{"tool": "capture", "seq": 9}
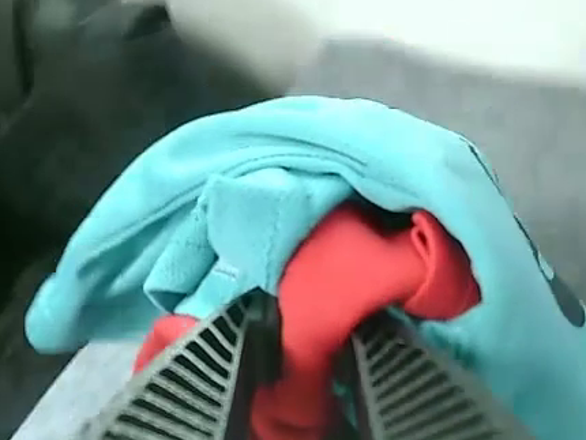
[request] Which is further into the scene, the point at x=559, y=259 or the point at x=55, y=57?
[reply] point at x=55, y=57
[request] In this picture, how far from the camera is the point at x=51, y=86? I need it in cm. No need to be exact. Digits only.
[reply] 54
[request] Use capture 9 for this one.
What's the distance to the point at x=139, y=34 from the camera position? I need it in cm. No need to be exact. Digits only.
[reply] 50
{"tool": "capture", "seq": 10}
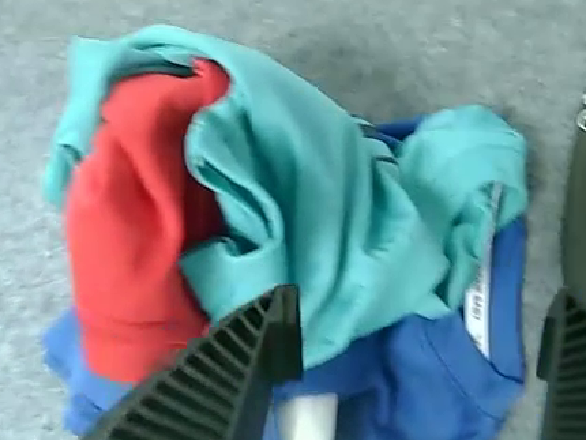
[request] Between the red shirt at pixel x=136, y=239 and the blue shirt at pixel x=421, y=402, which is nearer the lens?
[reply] red shirt
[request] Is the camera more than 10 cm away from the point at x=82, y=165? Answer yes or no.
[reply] Yes.
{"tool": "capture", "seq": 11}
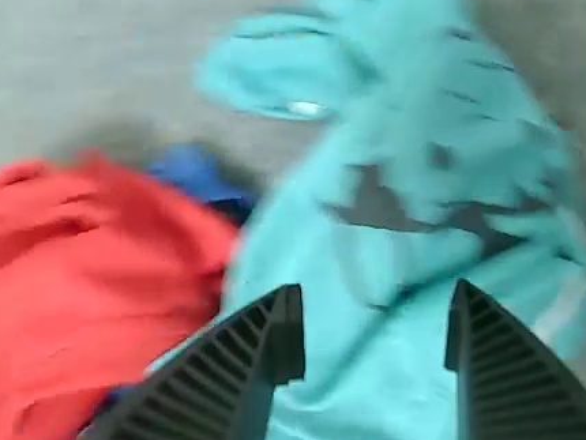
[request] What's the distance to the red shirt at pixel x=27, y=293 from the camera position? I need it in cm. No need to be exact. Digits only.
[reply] 25
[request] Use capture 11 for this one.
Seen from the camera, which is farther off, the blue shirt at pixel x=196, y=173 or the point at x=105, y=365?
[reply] blue shirt at pixel x=196, y=173
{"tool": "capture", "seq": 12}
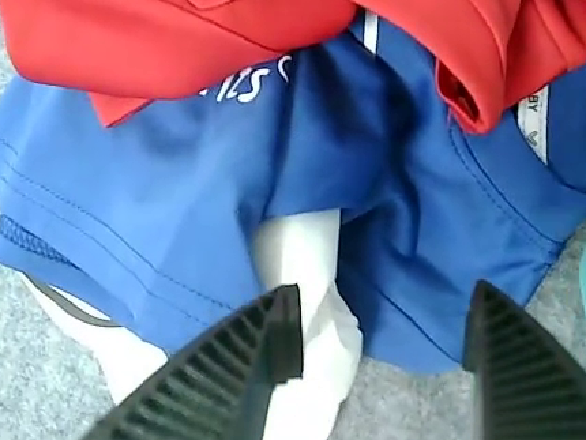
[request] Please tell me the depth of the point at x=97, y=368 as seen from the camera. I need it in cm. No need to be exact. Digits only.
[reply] 29
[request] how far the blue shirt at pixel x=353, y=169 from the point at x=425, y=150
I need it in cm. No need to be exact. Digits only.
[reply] 5
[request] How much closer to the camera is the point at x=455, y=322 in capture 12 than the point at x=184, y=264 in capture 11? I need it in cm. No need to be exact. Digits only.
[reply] 5
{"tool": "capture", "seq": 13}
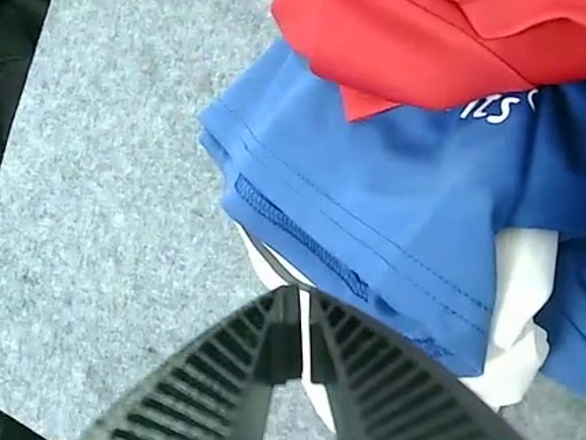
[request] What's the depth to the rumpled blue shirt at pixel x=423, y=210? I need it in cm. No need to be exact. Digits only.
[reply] 21
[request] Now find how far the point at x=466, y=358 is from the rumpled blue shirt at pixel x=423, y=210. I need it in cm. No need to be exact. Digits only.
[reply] 5
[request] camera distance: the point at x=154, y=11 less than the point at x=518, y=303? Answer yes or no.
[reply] No.
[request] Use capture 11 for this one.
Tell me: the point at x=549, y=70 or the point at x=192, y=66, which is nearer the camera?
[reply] point at x=549, y=70
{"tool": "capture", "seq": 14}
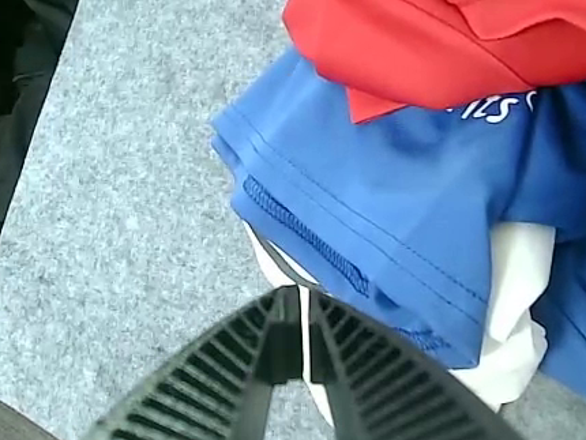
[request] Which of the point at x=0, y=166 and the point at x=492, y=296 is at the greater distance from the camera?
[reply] point at x=0, y=166
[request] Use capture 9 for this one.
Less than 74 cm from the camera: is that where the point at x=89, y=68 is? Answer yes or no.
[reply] Yes.
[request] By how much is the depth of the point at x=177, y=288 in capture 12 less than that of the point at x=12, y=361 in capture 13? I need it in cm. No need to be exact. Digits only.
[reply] 22
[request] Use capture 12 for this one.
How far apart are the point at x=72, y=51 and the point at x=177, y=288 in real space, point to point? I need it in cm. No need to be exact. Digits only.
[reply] 8
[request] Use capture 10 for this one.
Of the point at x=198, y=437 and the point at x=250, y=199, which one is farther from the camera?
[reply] point at x=250, y=199
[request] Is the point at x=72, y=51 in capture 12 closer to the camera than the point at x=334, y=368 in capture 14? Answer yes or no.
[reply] No.
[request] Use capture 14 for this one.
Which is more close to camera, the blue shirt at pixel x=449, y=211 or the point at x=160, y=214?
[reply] blue shirt at pixel x=449, y=211
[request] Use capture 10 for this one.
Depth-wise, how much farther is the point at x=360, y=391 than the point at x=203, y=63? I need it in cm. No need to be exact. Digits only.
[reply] 7
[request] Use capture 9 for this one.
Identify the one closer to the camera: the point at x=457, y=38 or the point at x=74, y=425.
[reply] point at x=74, y=425
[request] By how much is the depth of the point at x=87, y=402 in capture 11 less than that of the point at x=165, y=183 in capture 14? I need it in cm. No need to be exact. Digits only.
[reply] 11
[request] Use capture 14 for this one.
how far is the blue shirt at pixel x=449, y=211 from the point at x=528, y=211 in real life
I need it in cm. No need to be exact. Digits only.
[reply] 3
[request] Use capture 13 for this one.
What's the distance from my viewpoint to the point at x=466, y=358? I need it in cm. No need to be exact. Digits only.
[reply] 20
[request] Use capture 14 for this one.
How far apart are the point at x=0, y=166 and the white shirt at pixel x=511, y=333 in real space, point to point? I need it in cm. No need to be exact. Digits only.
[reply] 80
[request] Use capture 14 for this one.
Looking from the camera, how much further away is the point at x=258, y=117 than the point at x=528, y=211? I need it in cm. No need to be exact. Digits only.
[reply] 12
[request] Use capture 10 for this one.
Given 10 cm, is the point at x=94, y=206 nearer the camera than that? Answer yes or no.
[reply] No.
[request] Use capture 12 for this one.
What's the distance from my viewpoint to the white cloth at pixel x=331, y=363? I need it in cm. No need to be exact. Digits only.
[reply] 20
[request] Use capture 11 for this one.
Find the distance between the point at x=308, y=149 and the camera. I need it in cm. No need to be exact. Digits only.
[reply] 30
